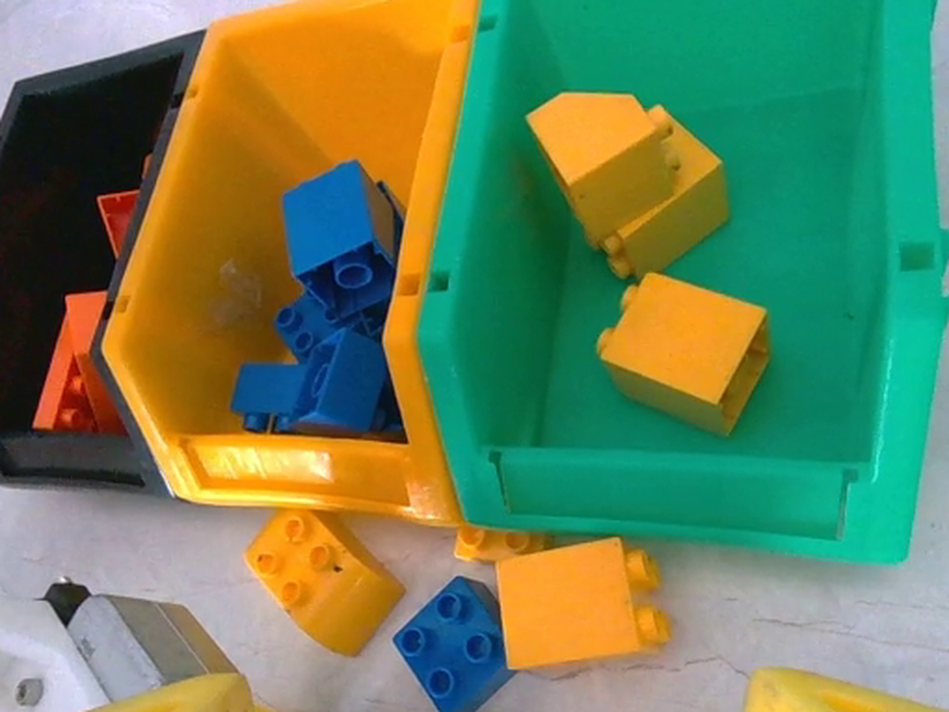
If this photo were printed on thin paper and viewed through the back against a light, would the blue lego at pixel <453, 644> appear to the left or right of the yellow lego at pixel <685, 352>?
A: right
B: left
A
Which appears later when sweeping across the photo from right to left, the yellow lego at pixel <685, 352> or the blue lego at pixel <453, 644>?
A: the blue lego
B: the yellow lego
A
